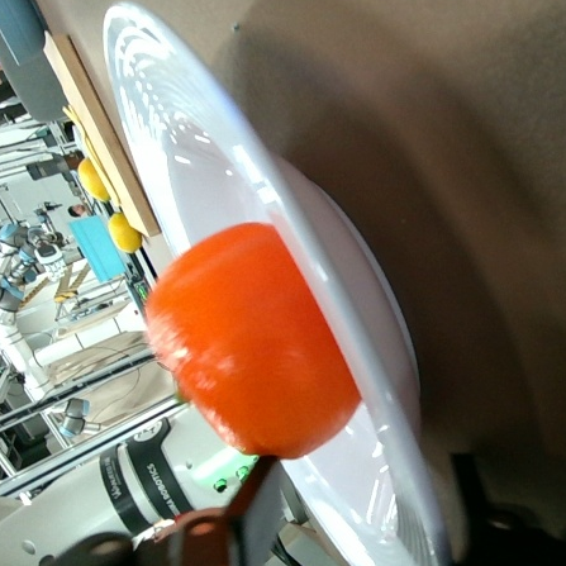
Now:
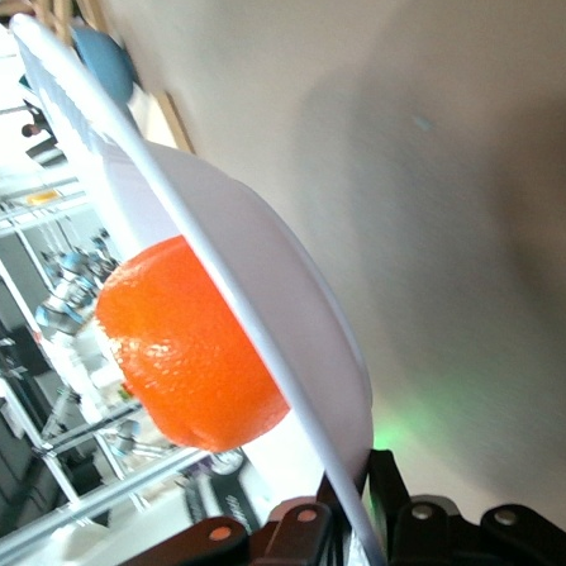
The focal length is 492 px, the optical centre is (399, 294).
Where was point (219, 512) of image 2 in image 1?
[136, 481]
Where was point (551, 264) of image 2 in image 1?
[345, 176]
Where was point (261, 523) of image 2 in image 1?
[183, 491]
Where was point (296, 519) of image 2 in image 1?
on the gripper
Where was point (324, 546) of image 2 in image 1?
on the gripper
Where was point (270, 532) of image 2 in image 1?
on the gripper
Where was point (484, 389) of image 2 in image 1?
hidden
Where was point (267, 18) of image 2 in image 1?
out of view
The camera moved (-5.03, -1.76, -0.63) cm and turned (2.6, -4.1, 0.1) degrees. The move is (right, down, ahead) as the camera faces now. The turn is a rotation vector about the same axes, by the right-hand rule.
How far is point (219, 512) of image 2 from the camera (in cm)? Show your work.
Same point in image 1: (136, 481)
Lens distortion: small
With the camera's turn undone = (136, 481) rotated by (-2.6, 4.1, -0.1) degrees = (176, 500)
Parallax in x = 176 − 219 = -43 px
Pixels from centre = 176 − 399 = -223 px
Depth = (focal length × move right − pixels from centre × move ahead) ÷ parallax = (492 × (-5.03) − (-223) × (-0.63)) ÷ (-43) = (-2474.76 − 140.49) ÷ (-43) = -2615.25 ÷ (-43) = 60.8 cm
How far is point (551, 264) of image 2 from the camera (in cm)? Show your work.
Same point in image 1: (345, 176)
Lens distortion: small
With the camera's turn undone = (345, 176) rotated by (-2.6, 4.1, -0.1) degrees = (381, 200)
Parallax in x = 381 − 551 = -170 px
Pixels from centre = 381 − 399 = -18 px
Depth = (focal length × move right − pixels from centre × move ahead) ÷ parallax = (492 × (-5.03) − (-18) × (-0.63)) ÷ (-170) = (-2474.76 − 11.34) ÷ (-170) = -2486.1 ÷ (-170) = 14.6 cm
